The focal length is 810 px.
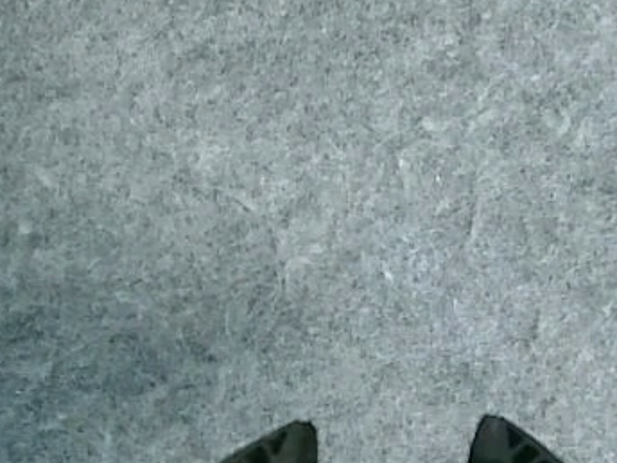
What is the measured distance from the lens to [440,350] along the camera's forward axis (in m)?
0.204

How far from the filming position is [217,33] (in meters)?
0.228

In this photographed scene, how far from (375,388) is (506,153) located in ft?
0.226

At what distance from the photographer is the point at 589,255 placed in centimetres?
19.7

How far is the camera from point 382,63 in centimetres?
21.5

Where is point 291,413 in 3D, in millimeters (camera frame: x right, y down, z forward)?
(-5, 48, 212)

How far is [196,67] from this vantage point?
0.228 metres

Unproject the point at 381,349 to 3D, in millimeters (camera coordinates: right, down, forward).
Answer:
(19, 30, 208)

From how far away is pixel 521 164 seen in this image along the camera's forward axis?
8.00 inches

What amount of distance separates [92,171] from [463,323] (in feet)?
0.360

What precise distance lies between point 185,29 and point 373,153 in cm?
6.2

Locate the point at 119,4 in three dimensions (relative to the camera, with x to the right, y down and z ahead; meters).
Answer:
(-0.051, -0.062, 0.236)

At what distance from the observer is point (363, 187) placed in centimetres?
21.3

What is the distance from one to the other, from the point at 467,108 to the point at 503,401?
0.075 m

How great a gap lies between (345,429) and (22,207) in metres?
0.109

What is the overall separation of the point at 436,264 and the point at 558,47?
6.2 centimetres

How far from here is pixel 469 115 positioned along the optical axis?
20.8 cm

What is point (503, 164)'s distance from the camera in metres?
0.204
